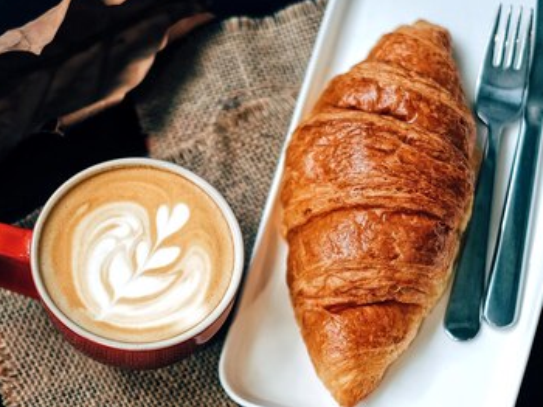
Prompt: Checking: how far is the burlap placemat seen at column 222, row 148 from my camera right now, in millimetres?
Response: 718 millimetres.

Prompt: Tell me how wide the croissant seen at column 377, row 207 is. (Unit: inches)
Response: 3.2 inches.

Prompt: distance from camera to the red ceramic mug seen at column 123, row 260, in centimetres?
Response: 64.5 centimetres.

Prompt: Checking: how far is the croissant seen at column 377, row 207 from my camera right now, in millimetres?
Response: 664 millimetres.

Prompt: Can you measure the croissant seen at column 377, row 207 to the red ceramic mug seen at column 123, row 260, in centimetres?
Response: 11.2 centimetres.

